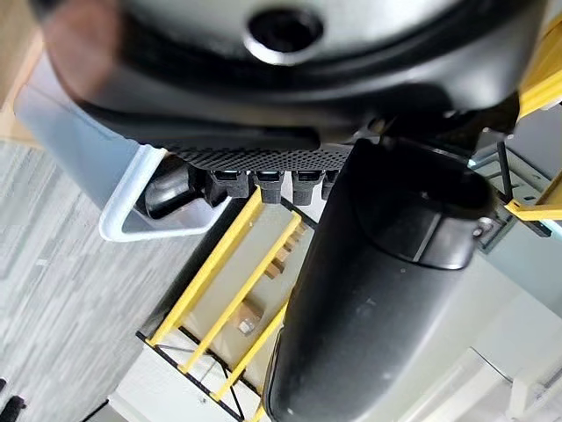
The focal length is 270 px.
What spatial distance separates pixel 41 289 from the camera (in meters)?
1.078

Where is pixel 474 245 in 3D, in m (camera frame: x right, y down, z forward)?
(0.044, 0.006, 0.065)

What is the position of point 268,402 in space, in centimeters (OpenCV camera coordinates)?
(-1.1, 7.5, 11.1)

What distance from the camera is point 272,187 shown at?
152 mm

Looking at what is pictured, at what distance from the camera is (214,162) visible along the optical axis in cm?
9.6

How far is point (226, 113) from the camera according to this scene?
0.062 m

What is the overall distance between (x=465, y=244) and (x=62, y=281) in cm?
155.0

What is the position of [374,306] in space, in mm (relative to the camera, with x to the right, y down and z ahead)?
(23, 24, 76)

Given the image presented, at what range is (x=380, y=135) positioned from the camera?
6.3cm

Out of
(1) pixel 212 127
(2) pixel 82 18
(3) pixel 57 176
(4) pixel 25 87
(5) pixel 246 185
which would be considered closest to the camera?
(2) pixel 82 18

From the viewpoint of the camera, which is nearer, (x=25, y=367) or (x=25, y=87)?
(x=25, y=87)

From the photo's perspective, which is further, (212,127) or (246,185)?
(246,185)

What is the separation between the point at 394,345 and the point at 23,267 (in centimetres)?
129.6

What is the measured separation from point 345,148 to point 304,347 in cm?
6.7

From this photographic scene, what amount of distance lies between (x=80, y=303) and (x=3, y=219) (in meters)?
0.839

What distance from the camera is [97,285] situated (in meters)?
1.425

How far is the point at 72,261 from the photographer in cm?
113.5

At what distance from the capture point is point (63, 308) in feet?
4.239

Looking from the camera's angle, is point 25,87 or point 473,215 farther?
point 25,87

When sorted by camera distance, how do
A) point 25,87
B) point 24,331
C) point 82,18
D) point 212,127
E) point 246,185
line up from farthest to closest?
point 24,331 > point 25,87 > point 246,185 > point 212,127 > point 82,18

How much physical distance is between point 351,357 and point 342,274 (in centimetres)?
3.3

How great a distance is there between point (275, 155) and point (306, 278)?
4.3cm

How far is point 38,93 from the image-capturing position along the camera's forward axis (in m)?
0.467
